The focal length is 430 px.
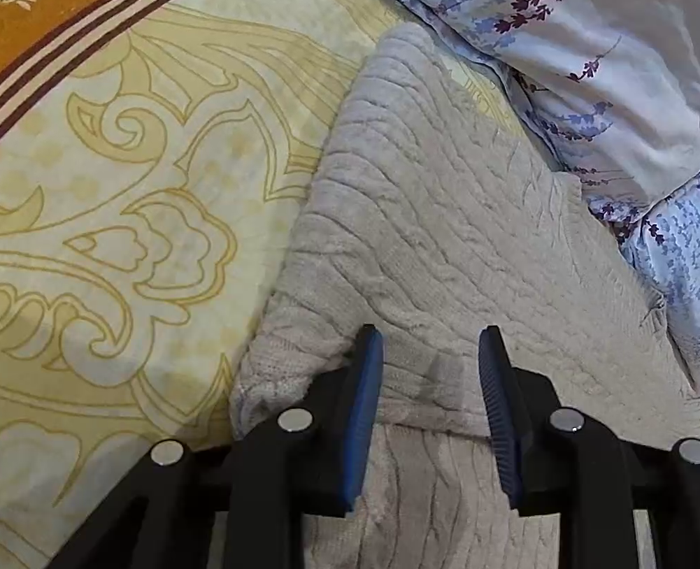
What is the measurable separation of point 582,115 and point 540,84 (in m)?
0.03

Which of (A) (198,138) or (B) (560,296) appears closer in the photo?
(A) (198,138)

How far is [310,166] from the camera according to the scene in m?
0.14

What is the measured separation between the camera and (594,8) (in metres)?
0.17

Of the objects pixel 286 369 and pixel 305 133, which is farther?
pixel 305 133

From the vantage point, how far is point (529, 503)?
6.7 cm

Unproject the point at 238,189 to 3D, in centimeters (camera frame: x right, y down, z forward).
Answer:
(-3.3, -2.7, 12.2)

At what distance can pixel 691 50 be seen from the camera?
0.18 metres

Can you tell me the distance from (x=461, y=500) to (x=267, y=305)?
0.307ft

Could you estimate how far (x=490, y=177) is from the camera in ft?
0.62

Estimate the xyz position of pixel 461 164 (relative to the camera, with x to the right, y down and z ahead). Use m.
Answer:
(0.048, -0.052, 0.176)

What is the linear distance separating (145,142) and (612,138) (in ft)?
0.87

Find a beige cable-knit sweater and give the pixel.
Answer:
[433,228]

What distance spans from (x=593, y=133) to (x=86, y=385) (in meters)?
0.29

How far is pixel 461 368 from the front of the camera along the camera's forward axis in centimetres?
14.8

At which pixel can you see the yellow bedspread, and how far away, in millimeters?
(84,214), 92 millimeters

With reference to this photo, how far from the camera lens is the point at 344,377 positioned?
0.323 ft

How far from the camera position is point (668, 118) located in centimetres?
21.7

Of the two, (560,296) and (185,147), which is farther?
(560,296)
